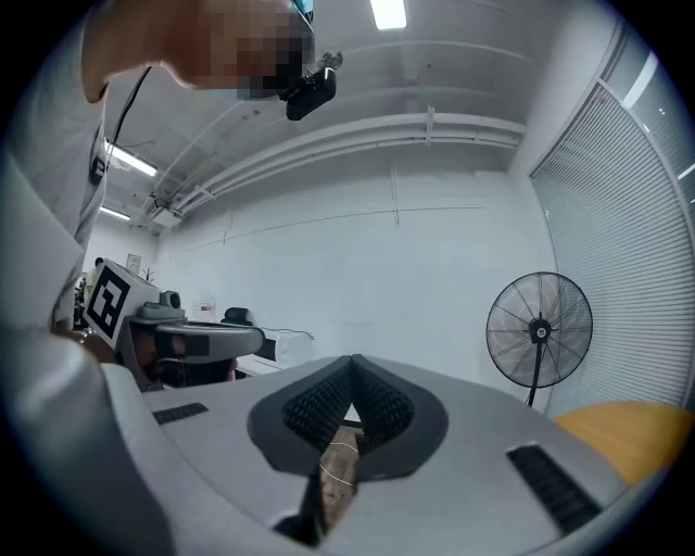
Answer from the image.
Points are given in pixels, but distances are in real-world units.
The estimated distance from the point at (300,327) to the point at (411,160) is 7.3 ft.
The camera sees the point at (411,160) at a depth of 5.2 ft.
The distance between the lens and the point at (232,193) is 7.9 ft.
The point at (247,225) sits 7.0 ft from the camera.
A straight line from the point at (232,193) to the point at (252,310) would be 7.1 ft long.
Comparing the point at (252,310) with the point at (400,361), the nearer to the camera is the point at (400,361).
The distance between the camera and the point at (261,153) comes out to 4.7 ft.
